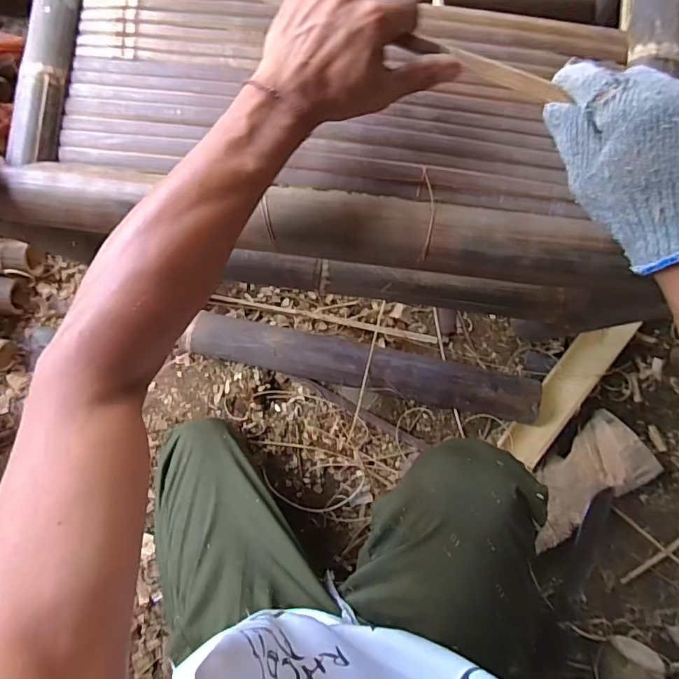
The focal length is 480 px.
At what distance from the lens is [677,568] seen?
2.336ft

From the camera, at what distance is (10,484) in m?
0.245

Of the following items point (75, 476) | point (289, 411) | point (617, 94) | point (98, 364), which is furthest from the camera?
point (289, 411)

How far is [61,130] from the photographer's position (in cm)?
42.8

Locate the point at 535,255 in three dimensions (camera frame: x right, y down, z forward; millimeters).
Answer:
(158, -67, 383)

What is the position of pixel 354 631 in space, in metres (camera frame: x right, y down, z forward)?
(0.013, 0.253, 0.411)

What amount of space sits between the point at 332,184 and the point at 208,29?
184 mm

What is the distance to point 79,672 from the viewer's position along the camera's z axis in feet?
0.648

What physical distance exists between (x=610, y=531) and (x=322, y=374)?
497 millimetres

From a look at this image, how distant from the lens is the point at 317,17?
313mm

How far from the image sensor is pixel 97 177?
40.8cm

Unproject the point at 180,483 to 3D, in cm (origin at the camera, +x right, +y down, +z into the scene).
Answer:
(-21.3, 19.3, 63.8)

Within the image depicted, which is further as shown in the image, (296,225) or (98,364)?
(296,225)

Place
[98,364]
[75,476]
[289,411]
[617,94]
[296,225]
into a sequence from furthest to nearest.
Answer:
1. [289,411]
2. [296,225]
3. [617,94]
4. [98,364]
5. [75,476]

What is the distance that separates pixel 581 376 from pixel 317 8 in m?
0.622

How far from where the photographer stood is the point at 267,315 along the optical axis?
0.793 m

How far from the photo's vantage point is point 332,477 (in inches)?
29.98

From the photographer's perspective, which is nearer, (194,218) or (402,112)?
(194,218)

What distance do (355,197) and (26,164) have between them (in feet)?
0.948

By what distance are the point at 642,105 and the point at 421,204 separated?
6.20 inches

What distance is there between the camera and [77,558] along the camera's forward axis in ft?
0.715

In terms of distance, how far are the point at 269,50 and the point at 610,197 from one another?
0.251 meters

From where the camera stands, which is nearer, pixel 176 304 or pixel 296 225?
pixel 176 304
